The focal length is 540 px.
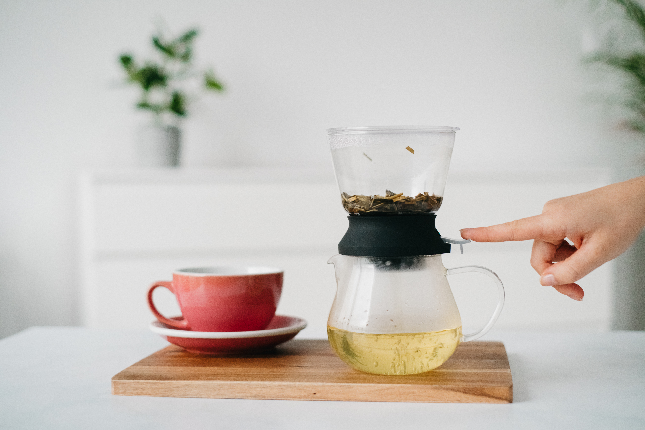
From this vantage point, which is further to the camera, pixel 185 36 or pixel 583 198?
pixel 185 36

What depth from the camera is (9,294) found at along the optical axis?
7.94 ft

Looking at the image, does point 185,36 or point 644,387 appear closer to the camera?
point 644,387

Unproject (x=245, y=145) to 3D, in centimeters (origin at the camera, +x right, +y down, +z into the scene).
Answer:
(-34, -31, 239)

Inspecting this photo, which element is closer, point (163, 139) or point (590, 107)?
point (163, 139)

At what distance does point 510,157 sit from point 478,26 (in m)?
0.60

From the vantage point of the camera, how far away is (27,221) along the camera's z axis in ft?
7.78

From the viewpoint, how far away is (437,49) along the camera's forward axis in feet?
7.88

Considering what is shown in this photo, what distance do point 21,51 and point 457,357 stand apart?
2397mm

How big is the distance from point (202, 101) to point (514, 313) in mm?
1567

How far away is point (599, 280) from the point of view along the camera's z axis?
2023 mm

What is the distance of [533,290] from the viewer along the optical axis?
2025 millimetres

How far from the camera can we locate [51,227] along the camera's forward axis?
2.38m

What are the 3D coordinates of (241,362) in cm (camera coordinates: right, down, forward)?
(-10, 18, 67)

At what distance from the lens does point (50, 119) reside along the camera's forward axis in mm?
2355

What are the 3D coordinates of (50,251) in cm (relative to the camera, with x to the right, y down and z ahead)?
(-121, 16, 239)

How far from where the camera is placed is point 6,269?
7.92 feet

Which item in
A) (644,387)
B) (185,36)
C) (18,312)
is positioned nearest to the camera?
(644,387)

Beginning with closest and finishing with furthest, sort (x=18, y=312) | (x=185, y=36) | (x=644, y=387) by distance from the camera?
(x=644, y=387), (x=185, y=36), (x=18, y=312)

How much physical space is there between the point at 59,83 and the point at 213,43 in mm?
698

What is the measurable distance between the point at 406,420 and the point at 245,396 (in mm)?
177

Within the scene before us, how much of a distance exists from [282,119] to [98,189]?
33.6 inches

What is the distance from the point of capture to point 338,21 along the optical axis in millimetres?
2389
